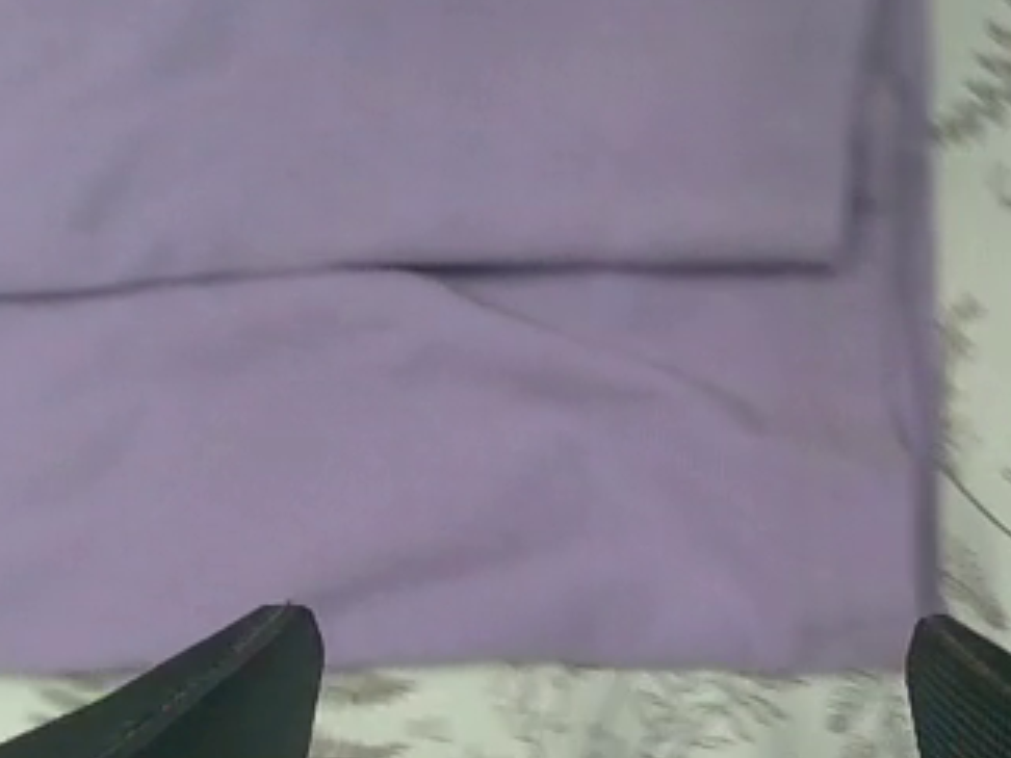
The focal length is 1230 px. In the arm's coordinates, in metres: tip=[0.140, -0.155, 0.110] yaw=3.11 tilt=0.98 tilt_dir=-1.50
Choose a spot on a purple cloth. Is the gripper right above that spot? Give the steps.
Purple cloth: at (338, 170)
Where the gripper would land: (678, 629)
Offset right in the picture: about -0.071 m
Offset up in the picture: about 0.095 m
Picture right, in the arm's axes = (cos(yaw), sin(yaw)) = (cos(3.11), sin(3.11)) = (-1.000, 0.032)
Picture up, in the arm's axes = (-sin(yaw), cos(yaw)) = (-0.032, -1.000)
Move = offset right * picture right + offset up * picture up = -0.071 * (-1.000, 0.032) + 0.095 * (-0.032, -1.000) = (0.068, -0.097) m
New position = tip + move = (0.140, -0.155) + (0.068, -0.097) = (0.208, -0.252) m
Distance to move = sqrt(0.068^2 + (-0.097)^2) = 0.118 m
Lined up (within 0.02 m)? 0.118 >= 0.02, so no
